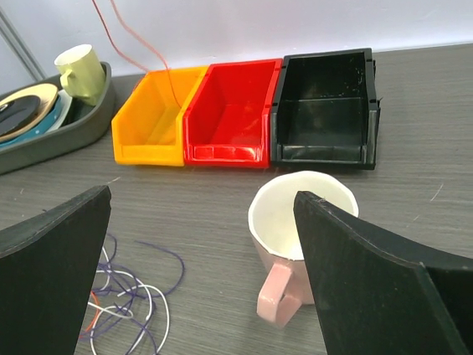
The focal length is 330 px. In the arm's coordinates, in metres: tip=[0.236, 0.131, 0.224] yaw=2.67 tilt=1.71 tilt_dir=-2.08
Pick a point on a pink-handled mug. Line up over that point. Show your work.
Pink-handled mug: pixel (272, 219)
Where the gripper would land: (254, 312)
Error right in the image ≈ 0.024 m
Error up in the image ≈ 0.079 m
Image right, in the arm's axes = (cos(yaw), sin(yaw)) = (cos(2.67), sin(2.67)) = (-0.891, 0.454)
Image up, in the arm's axes = (-sin(yaw), cos(yaw)) = (-0.454, -0.891)
Move = error right × image right + error up × image up = 0.024 × (-0.891, 0.454) + 0.079 × (-0.454, -0.891) = (-0.057, -0.059) m
Target = tip + move = (0.236, 0.131) + (-0.057, -0.059) = (0.179, 0.072) m
Length of the move = √((-0.057)² + (-0.059)²) = 0.082 m
Lined up before moving (within 0.02 m)? 0.082 ≥ 0.02, so no
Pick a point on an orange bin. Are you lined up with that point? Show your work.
Orange bin: pixel (151, 123)
Where the gripper would land: (254, 312)
Error right in the image ≈ -0.160 m
Error up in the image ≈ 0.377 m
Image right, in the arm's axes = (cos(yaw), sin(yaw)) = (cos(2.67), sin(2.67)) = (-0.891, 0.454)
Image up, in the arm's axes = (-sin(yaw), cos(yaw)) = (-0.454, -0.891)
Move = error right × image right + error up × image up = -0.160 × (-0.891, 0.454) + 0.377 × (-0.454, -0.891) = (-0.029, -0.409) m
Target = tip + move = (0.236, 0.131) + (-0.029, -0.409) = (0.207, -0.278) m
Length of the move = √((-0.029)² + (-0.409)²) = 0.410 m
Lined up (within 0.02 m)? 0.410 ≥ 0.02, so no
